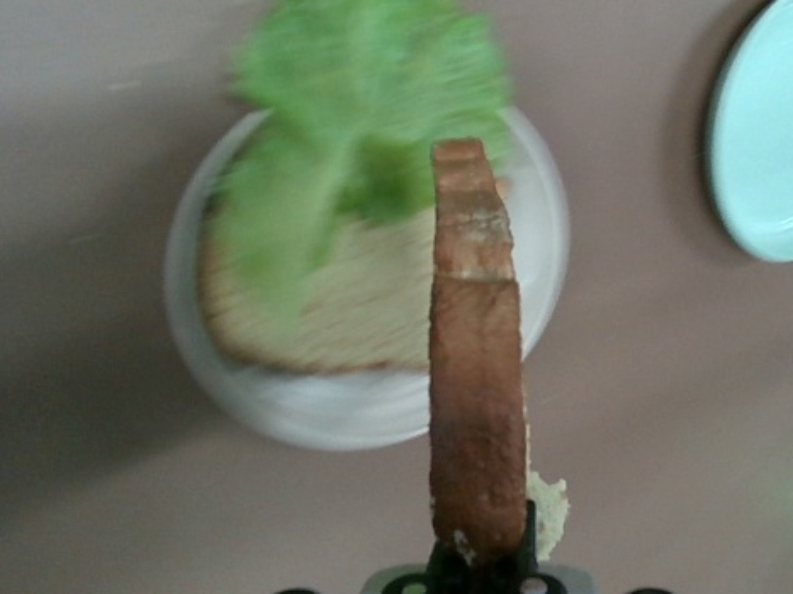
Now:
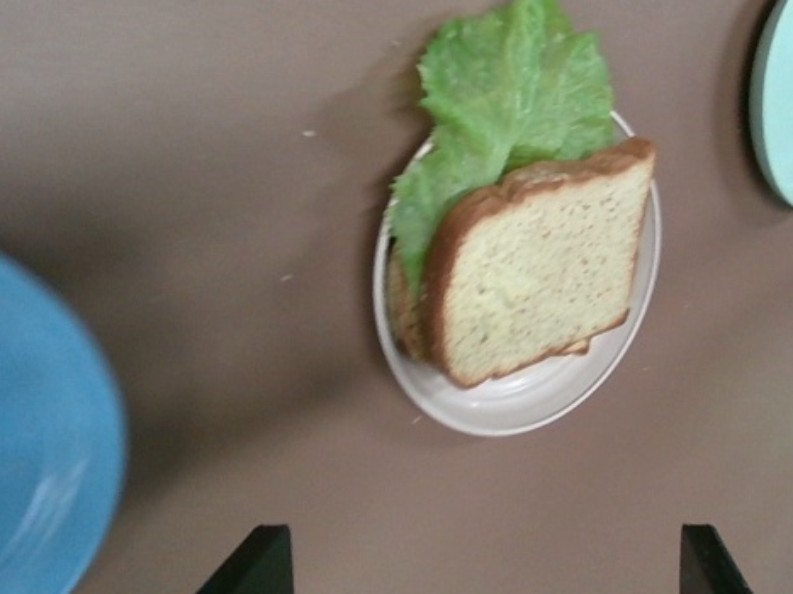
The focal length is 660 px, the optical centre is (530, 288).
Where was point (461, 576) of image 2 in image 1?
[287, 588]
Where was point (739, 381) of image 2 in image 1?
[670, 430]
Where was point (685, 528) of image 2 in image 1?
on the gripper
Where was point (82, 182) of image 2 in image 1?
out of view
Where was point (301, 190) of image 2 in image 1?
[106, 148]
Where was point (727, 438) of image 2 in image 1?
[648, 490]
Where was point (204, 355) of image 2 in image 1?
out of view
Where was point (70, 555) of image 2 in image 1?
out of view
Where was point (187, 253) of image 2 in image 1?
out of view
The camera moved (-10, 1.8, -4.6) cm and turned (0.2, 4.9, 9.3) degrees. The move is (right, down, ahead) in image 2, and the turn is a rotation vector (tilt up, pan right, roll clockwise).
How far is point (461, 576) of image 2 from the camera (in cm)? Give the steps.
Match in image 1: (287, 588)
Lens distortion: small
Without the rotation = (287, 588) rotated by (-0.2, -4.9, -9.3) degrees = (275, 642)
Parallax in x = 275 - 461 = -186 px
Pixels from centre = 275 - 530 = -255 px
Depth = (focal length * move right - pixels from centre * move ahead) / parallax = (660 * (-10) - (-255) * (-4.6)) / (-186) = (-6600 - 1173) / (-186) = -7773 / (-186) = 41.8 cm
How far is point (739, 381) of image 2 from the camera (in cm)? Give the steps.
Match in image 1: (670, 430)
Lens distortion: small
Without the rotation = (670, 430) rotated by (-0.2, -4.9, -9.3) degrees = (633, 411)
Parallax in x = 633 - 739 = -106 px
Pixels from centre = 633 - 530 = 103 px
Depth = (focal length * move right - pixels from centre * move ahead) / parallax = (660 * (-10) - 103 * (-4.6)) / (-106) = (-6600 - (-473.8)) / (-106) = -6126.2 / (-106) = 57.8 cm
